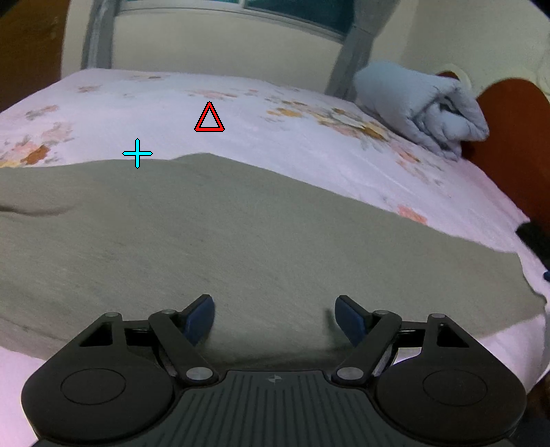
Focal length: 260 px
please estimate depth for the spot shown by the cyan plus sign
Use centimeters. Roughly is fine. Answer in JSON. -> {"value_cm": 30}
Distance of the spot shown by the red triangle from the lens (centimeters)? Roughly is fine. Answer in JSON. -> {"value_cm": 47}
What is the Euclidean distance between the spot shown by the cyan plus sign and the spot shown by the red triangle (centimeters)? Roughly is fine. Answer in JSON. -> {"value_cm": 22}
